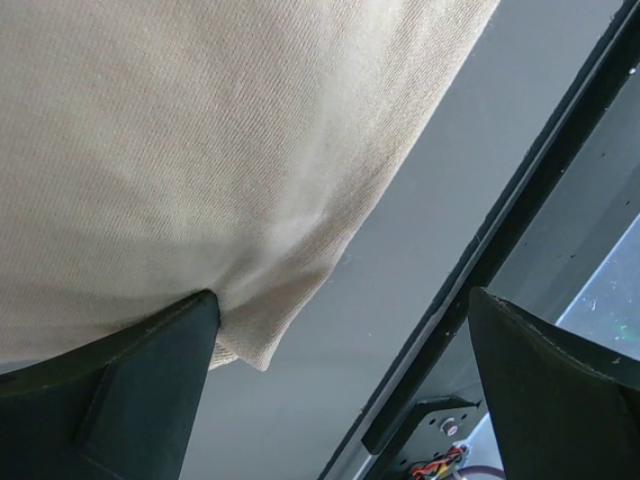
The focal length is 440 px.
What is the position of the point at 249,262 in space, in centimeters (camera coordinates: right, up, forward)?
(-2.3, -0.7, 14.4)

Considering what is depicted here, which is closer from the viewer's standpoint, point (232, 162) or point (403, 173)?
point (232, 162)

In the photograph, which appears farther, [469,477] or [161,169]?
[469,477]

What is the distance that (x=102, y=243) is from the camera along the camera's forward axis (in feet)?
0.392

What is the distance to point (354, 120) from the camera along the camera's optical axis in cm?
13.3

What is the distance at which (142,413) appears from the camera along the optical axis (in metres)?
0.098

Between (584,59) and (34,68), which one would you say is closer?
(34,68)

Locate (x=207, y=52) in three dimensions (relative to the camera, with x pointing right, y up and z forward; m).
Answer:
(-0.027, 0.046, 0.107)

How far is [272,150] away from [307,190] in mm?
19

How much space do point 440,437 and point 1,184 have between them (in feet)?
1.028

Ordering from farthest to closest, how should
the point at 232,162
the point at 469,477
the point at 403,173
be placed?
1. the point at 469,477
2. the point at 403,173
3. the point at 232,162

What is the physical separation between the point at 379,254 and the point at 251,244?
0.241 ft

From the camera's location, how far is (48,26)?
97 millimetres

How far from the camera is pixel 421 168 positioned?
0.179 meters

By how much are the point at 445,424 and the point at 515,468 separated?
22.4 centimetres

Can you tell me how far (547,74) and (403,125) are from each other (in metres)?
0.093

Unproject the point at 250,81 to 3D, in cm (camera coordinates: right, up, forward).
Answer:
(-1.8, 4.0, 11.2)

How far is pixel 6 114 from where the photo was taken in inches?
4.01

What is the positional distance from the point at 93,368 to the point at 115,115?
0.061 m

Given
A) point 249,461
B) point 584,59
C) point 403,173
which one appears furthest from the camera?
point 249,461

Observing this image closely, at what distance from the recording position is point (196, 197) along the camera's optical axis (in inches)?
4.88

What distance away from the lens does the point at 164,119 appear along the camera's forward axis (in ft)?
0.370

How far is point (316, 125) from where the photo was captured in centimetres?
12.7
